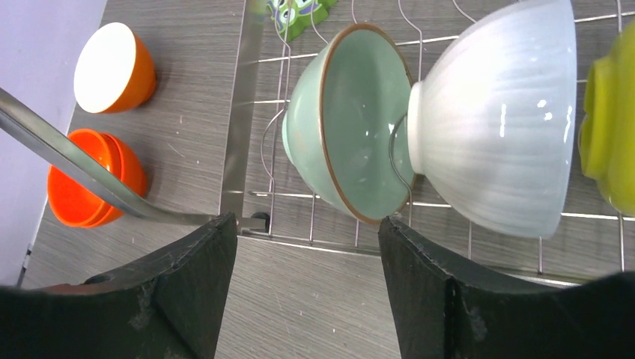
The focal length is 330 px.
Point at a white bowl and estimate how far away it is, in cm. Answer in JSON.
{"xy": [490, 123], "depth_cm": 13.1}
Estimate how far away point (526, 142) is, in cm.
12.4
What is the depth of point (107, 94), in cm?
39.2
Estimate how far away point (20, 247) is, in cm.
54.6
